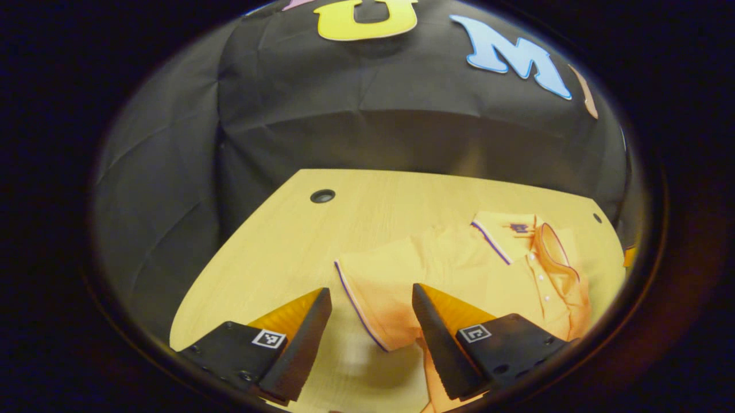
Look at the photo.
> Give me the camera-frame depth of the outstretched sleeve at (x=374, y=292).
about 20.5 cm
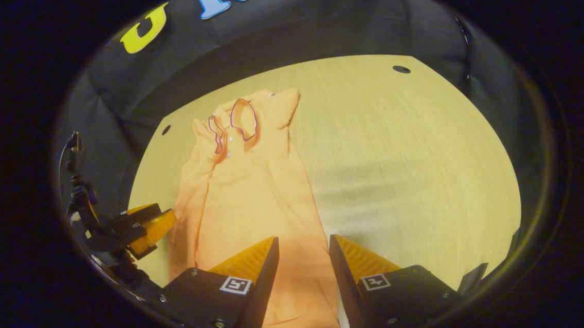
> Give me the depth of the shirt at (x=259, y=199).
about 22.4 cm
